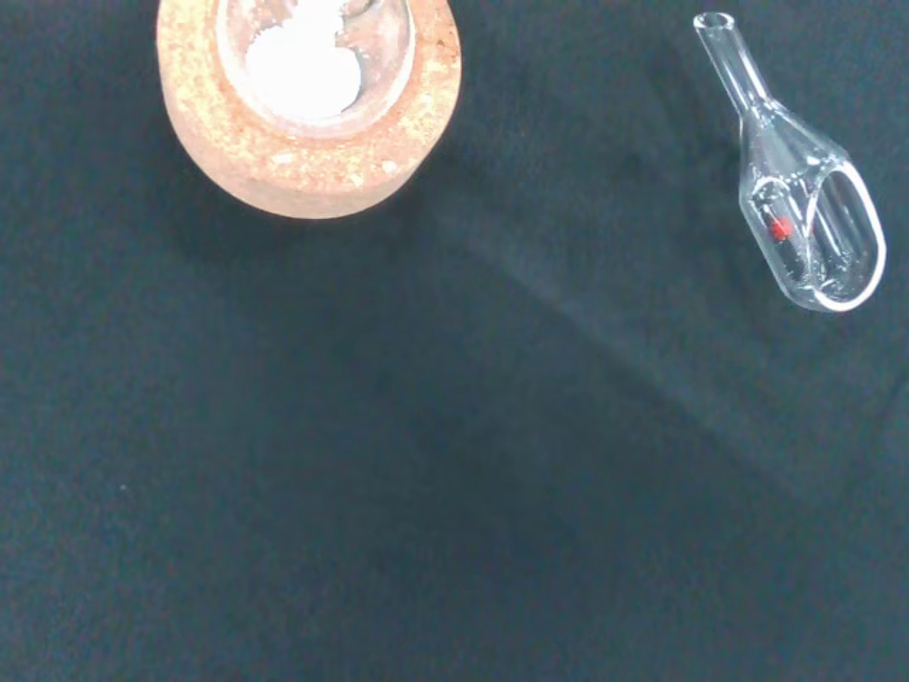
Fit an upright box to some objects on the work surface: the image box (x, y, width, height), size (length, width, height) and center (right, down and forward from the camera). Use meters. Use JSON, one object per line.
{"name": "clear glass scoop", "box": [695, 13, 191, 300], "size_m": [0.106, 0.032, 0.028], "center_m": [0.108, -0.059, 0.286]}

